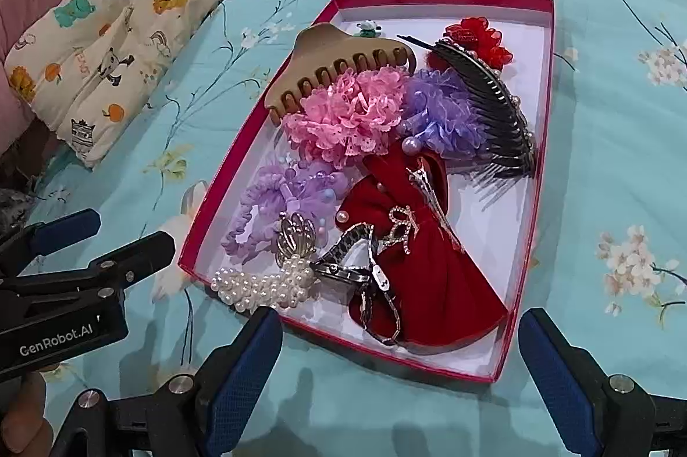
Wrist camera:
> Looking at this photo, what's the depth of the crimson velvet bow at (447,302)?
a: 17 cm b: 35 cm
a
> the sequin flower at (346,119) how wide
a: 22 cm b: 15 cm c: 11 cm d: 8 cm
d
> Estimate how far from the lens the sequin flower at (346,119) is.
a: 22 cm b: 37 cm
a
